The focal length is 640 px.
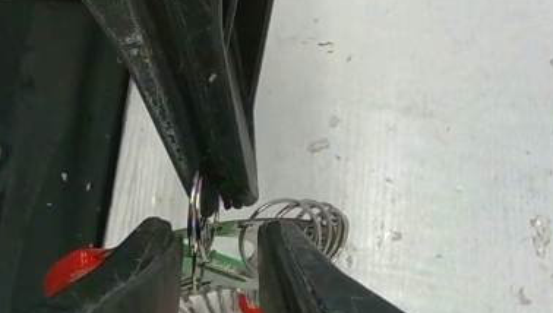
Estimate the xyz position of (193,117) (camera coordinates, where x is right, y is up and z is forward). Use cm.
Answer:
(-1.9, 0.9, 14.4)

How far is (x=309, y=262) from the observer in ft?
0.365

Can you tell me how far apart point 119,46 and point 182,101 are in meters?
0.018

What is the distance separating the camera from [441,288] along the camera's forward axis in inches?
12.89

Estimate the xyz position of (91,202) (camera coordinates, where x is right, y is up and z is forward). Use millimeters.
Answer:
(-100, -25, 335)

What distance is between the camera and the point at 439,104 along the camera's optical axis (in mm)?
360

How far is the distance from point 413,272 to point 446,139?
76 millimetres

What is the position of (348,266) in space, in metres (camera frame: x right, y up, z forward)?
(0.036, -0.056, 0.329)

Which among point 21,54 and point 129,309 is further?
point 21,54

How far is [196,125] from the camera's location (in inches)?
5.70

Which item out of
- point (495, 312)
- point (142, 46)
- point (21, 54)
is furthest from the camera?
point (21, 54)

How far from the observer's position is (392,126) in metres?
0.355

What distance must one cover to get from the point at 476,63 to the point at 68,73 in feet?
0.764

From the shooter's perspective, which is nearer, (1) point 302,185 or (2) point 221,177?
(2) point 221,177

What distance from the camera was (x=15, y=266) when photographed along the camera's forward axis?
0.321 m

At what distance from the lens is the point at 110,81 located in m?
0.357

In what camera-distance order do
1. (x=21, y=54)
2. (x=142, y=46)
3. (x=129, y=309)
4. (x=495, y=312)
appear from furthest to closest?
(x=21, y=54) > (x=495, y=312) > (x=142, y=46) > (x=129, y=309)

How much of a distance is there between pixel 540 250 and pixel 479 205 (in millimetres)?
37

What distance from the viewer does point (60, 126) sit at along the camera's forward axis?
347 mm

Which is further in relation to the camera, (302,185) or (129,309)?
(302,185)

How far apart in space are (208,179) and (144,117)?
21.3 cm

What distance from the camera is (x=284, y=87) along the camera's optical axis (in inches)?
14.20

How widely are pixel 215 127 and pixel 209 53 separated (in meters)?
0.017
